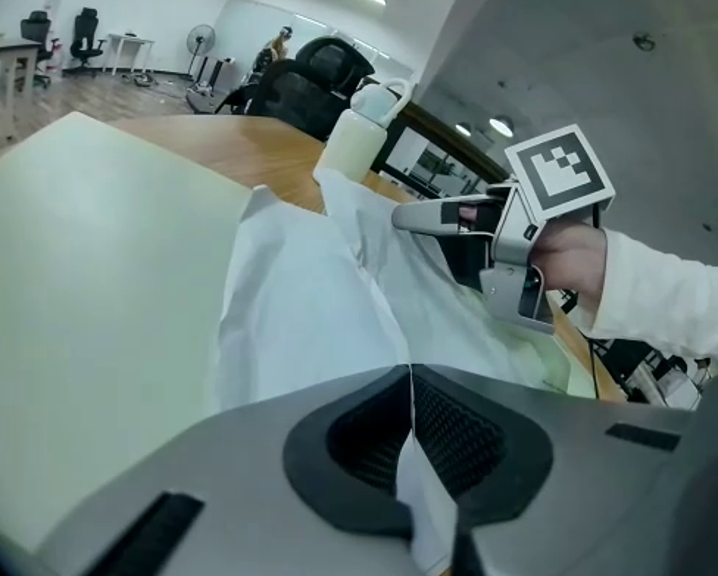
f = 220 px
nearest pick (pixel x=523, y=89, the lifted paper at x=312, y=314): the lifted paper at x=312, y=314
nearest pick (pixel x=227, y=195, pixel x=478, y=214): pixel x=478, y=214
nearest pick (pixel x=268, y=131, pixel x=325, y=86): pixel x=268, y=131
nearest pick (pixel x=533, y=321, pixel x=253, y=130): pixel x=533, y=321
